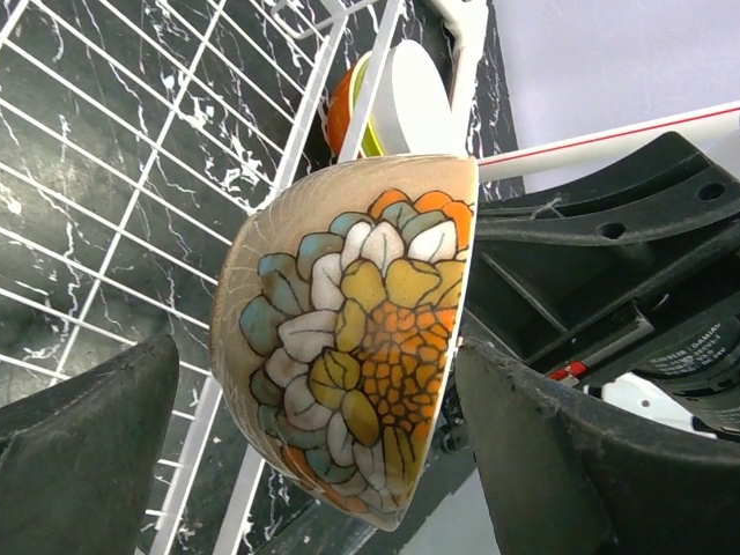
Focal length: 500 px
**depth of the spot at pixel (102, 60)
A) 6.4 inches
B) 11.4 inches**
B)

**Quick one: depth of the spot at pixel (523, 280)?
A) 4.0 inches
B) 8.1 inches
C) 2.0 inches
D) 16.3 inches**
B)

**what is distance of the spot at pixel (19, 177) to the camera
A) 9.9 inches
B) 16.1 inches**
A)

